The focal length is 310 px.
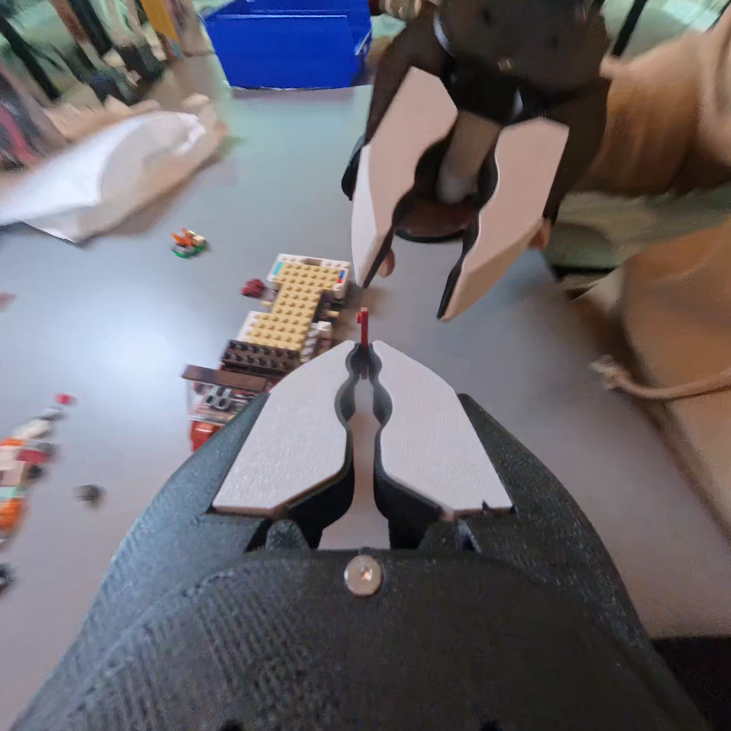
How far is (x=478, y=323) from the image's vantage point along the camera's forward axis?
249 mm

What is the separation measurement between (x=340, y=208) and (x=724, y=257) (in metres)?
0.31

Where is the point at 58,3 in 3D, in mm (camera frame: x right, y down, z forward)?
(-2858, -3368, 2855)

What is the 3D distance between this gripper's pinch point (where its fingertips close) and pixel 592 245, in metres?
0.41

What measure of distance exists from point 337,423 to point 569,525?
0.06m

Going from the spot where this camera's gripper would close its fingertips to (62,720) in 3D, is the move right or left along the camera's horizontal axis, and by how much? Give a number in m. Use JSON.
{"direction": "left", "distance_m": 0.036}

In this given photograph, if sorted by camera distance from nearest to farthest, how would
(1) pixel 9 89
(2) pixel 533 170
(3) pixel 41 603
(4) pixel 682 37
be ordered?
(2) pixel 533 170
(3) pixel 41 603
(4) pixel 682 37
(1) pixel 9 89

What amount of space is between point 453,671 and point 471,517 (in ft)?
0.09

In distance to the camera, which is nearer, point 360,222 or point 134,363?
point 360,222

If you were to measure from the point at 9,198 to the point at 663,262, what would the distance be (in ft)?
2.13

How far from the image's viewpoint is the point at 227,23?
1.829ft

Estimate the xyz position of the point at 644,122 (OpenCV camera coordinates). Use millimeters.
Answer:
(212, -185, 234)

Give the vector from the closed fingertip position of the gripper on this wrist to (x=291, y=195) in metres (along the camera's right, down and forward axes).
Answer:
(-0.088, -0.193, 0.221)

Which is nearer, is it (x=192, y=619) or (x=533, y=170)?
(x=192, y=619)

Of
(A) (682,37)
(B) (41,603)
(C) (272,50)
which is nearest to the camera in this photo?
(B) (41,603)

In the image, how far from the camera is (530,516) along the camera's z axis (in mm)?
63

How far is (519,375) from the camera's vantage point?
222 mm

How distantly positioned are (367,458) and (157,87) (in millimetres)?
962

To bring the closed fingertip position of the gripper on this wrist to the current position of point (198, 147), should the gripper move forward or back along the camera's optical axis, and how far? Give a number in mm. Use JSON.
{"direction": "forward", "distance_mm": 256}

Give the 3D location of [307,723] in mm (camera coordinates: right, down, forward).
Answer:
(-7, 43, 37)

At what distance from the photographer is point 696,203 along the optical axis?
1332mm

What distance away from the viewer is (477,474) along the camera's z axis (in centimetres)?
7.1

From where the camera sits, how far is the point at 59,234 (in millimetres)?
333

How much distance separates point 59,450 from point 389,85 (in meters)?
0.30

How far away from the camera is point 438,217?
19.0 centimetres

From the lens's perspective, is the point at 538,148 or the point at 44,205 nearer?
the point at 538,148

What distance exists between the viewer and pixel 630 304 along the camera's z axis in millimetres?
213
